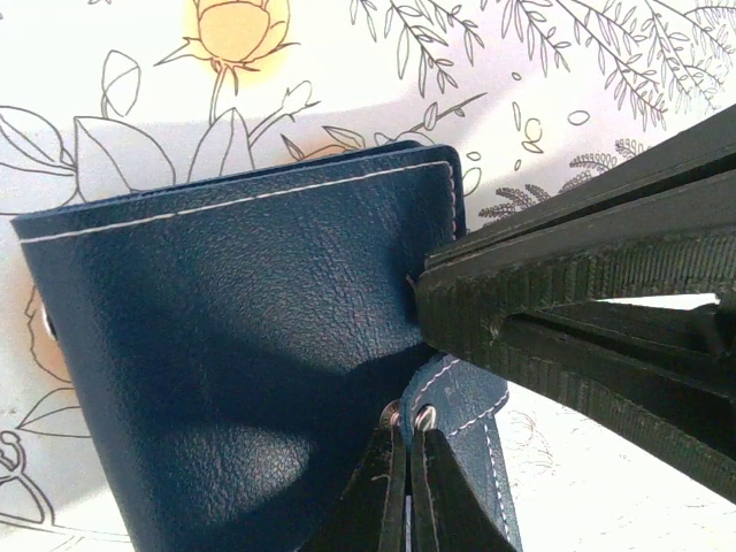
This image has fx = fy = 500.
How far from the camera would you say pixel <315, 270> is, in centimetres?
9.0cm
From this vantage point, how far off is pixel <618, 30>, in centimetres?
13.0cm
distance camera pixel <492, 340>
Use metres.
0.090m
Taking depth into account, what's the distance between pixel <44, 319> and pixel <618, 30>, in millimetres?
149mm
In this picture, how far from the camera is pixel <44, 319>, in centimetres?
8.7cm
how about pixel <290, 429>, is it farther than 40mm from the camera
yes
